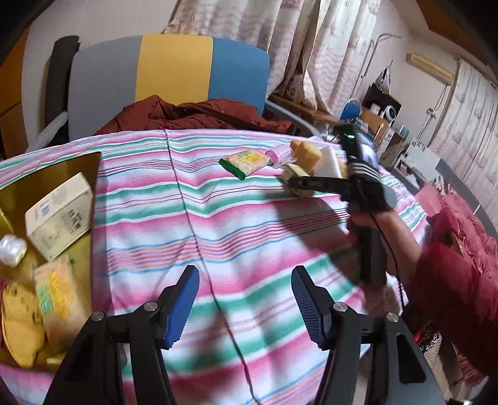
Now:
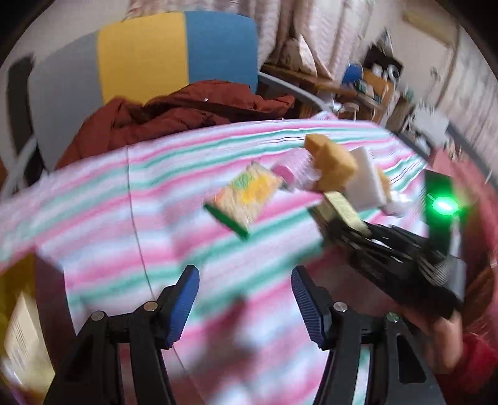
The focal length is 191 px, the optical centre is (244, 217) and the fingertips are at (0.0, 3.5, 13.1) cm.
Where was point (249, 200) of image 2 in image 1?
[248, 161]
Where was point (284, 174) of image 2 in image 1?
[271, 155]
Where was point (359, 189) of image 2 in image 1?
[323, 172]
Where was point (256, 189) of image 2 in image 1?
[253, 157]
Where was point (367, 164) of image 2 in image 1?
[330, 155]
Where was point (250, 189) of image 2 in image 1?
[249, 157]
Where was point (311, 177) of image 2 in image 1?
[289, 160]
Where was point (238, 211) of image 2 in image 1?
[241, 164]
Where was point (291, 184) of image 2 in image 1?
[276, 163]
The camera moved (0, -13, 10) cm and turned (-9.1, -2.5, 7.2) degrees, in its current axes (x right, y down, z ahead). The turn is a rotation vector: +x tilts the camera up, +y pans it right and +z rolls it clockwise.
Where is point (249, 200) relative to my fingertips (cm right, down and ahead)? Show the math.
In image 1: (248, 161)
Lens distortion: small
Without the rotation = (248, 161) rotated by (9.1, 2.5, -7.2) degrees = (247, 126)
Disparity in y = 126 - 200 = -74 px
Pixels from centre = 126 - 217 = -91 px
Depth = (focal length · move down - pixels from centre · move ahead) / disparity = (191 · (-13) - (-91) · 10) / (-74) = (-2483 - (-910)) / (-74) = -1573 / (-74) = 21.3 cm
Right of the camera = (x - centre x) · depth / focal length = (249 - 244) · 21.3 / 191 = 0.6 cm
Down from the camera = (y - centre y) · depth / focal length = (200 - 217) · 21.3 / 191 = -1.9 cm
From the fingertips = (right, down, depth) - fingertips = (0.6, -1.9, 21.3) - (0.0, 3.5, 13.1) = (0.6, -5.4, 8.2) cm
If I closed now, would that point be between the fingertips? no
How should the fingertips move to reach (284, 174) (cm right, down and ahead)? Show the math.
In image 1: (271, 155)
Lens distortion: small
Without the rotation = (271, 155) rotated by (9.1, 2.5, -7.2) degrees = (271, 115)
Disparity in y = 115 - 174 = -59 px
Pixels from centre = 115 - 217 = -102 px
Depth = (focal length · move down - pixels from centre · move ahead) / disparity = (191 · (-13) - (-102) · 10) / (-59) = (-2483 - (-1020)) / (-59) = -1463 / (-59) = 24.8 cm
Right of the camera = (x - centre x) · depth / focal length = (284 - 244) · 24.8 / 191 = 5.2 cm
Down from the camera = (y - centre y) · depth / focal length = (174 - 217) · 24.8 / 191 = -5.6 cm
From the fingertips = (right, down, depth) - fingertips = (5.2, -5.6, 24.8) - (0.0, 3.5, 13.1) = (5.2, -9.1, 11.7) cm
If I closed now, would that point be between the fingertips? no
